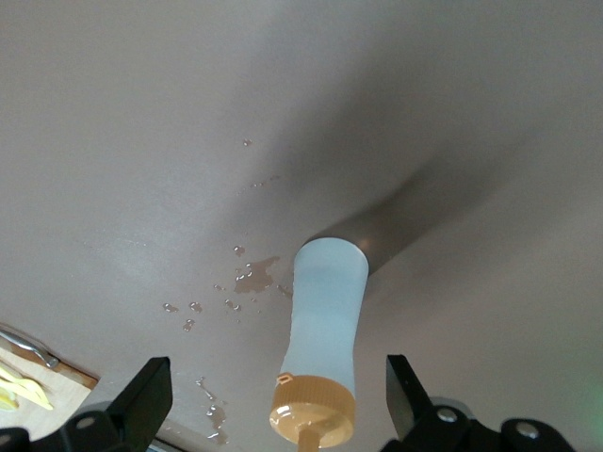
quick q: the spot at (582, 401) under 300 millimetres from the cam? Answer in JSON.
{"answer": false}
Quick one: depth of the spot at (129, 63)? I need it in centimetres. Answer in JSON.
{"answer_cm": 27.4}
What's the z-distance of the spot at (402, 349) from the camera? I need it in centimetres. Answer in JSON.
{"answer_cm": 41.2}
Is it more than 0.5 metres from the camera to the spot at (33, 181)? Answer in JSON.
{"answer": false}
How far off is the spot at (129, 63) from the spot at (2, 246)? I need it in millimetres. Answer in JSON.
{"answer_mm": 288}
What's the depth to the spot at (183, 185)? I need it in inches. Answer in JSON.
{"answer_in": 13.0}
